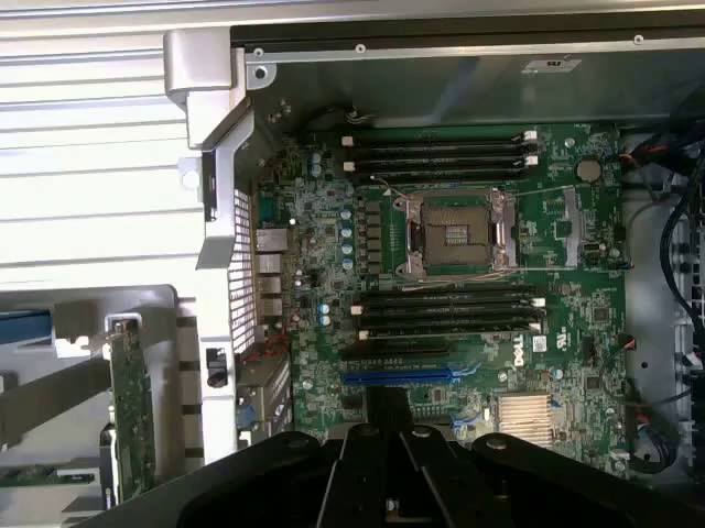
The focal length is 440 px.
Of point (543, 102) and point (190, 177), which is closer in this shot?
point (190, 177)

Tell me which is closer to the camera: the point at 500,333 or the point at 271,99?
the point at 271,99

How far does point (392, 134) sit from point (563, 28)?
0.165 metres

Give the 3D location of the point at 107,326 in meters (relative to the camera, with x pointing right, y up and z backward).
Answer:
(-0.192, -0.045, -0.338)

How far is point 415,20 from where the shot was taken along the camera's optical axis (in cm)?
20.7

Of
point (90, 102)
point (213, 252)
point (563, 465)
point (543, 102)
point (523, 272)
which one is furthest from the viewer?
point (90, 102)

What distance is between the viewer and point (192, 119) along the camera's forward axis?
0.702 ft

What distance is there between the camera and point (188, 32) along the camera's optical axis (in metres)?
0.209

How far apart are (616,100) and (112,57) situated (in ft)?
1.365

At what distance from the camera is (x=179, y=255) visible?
385mm

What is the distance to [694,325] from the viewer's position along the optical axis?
0.355 m

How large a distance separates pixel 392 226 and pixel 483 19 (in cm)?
17.7

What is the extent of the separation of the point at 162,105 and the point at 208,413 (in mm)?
293

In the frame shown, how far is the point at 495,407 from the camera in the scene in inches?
14.19

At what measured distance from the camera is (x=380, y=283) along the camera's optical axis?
360mm

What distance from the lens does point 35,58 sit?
383mm

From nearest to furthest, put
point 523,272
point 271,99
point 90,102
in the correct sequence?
1. point 271,99
2. point 523,272
3. point 90,102

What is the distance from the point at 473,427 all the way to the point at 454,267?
13.5 cm

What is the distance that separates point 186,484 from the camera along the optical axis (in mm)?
84

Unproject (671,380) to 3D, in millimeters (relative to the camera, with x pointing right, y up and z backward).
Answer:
(279, -97, -373)

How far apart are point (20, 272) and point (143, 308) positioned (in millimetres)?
127

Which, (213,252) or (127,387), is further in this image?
(127,387)

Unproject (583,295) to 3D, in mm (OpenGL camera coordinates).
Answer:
(193, -22, -359)
